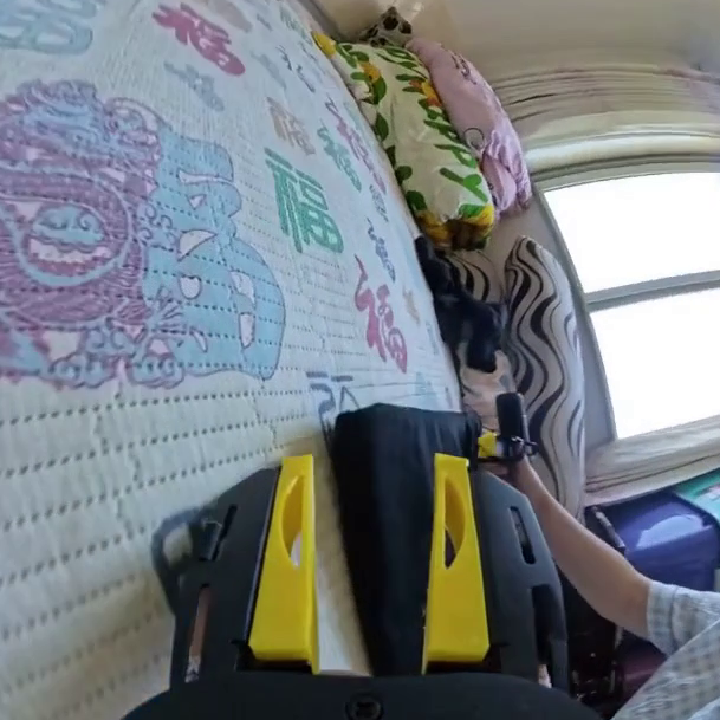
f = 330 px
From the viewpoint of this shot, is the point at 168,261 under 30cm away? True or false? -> True.
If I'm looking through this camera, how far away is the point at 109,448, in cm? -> 10.3cm.
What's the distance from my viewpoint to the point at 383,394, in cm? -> 35.4cm.
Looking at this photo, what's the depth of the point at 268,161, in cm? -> It's roughly 30.1cm from the lens.
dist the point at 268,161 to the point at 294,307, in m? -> Estimated: 0.170m.
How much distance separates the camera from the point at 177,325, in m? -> The camera is 0.153m from the point at 177,325.
